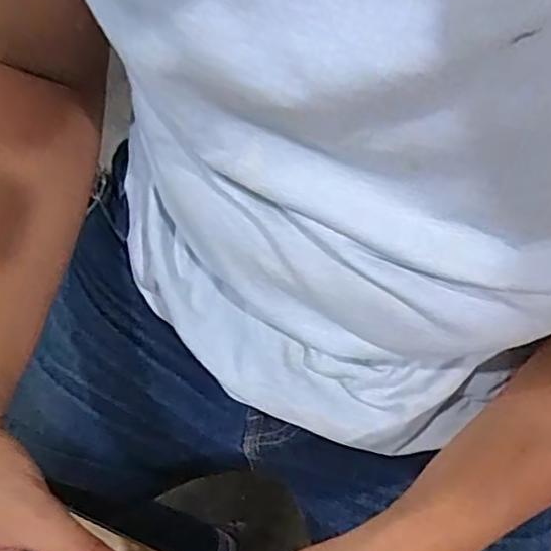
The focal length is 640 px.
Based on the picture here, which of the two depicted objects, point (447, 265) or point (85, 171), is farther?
point (85, 171)

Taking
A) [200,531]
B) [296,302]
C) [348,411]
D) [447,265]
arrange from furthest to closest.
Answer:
[200,531], [348,411], [296,302], [447,265]

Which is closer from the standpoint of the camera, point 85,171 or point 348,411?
point 348,411

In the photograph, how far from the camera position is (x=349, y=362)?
39.3 cm

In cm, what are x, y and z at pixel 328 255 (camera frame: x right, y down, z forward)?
(2.6, -0.8, 32.5)

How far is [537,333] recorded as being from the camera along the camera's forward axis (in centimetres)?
35.8

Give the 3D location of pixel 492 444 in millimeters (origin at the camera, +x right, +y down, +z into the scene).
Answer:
(119, 93, 339)

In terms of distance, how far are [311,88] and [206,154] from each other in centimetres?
8.1

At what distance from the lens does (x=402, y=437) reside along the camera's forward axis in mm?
406

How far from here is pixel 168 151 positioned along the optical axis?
371 mm

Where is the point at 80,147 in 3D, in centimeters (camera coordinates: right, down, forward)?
(-12.7, -7.9, 44.2)

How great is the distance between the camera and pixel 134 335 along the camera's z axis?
0.473m

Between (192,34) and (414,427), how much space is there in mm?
261

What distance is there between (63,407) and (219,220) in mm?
239

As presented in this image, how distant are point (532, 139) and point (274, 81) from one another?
0.321ft

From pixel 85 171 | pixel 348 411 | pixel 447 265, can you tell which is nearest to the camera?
pixel 447 265

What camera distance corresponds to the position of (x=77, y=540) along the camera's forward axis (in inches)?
11.39

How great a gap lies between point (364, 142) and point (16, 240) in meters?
0.219

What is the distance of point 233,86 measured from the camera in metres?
0.270

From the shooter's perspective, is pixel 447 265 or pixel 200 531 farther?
pixel 200 531

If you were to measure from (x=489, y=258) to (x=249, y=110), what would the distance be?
126 mm

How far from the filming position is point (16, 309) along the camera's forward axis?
0.371m

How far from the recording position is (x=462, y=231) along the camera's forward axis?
0.990ft
